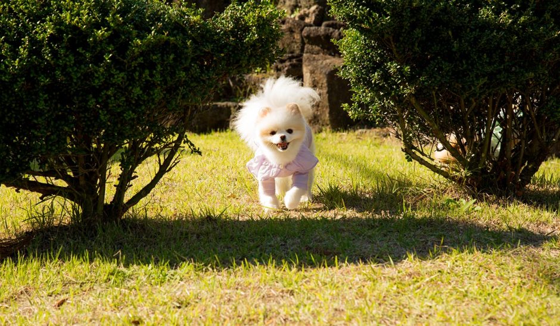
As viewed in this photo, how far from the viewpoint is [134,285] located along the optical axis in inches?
130

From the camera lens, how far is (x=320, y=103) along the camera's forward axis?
857 cm

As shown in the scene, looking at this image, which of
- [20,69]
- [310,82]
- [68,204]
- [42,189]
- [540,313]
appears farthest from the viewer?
[310,82]

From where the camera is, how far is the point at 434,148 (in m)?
6.50

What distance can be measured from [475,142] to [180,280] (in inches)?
108

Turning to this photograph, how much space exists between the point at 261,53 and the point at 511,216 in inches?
90.9

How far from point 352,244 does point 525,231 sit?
1281mm

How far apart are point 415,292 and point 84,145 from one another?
7.94 ft

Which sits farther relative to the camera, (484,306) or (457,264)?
(457,264)

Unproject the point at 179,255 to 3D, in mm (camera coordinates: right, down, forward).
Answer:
(-678, 626, 3693)

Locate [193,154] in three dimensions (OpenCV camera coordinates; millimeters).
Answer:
(-1120, -112, 7113)

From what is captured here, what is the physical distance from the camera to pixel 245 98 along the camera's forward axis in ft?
30.4

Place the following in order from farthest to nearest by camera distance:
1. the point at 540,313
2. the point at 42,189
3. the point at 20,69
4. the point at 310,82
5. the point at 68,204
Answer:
the point at 310,82 → the point at 68,204 → the point at 42,189 → the point at 20,69 → the point at 540,313

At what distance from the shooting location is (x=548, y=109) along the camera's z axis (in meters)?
4.28

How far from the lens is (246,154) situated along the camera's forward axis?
6.97 meters

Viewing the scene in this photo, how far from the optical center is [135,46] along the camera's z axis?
11.4ft

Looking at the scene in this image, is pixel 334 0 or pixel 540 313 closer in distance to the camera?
pixel 540 313

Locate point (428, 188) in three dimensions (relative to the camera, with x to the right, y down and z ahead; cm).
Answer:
(133, 23, 490)

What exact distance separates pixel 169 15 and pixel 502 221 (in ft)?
9.52

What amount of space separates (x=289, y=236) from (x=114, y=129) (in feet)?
4.74

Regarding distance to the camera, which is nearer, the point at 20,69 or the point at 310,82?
the point at 20,69

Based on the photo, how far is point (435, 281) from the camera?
10.5 ft

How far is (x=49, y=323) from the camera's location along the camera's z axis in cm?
290
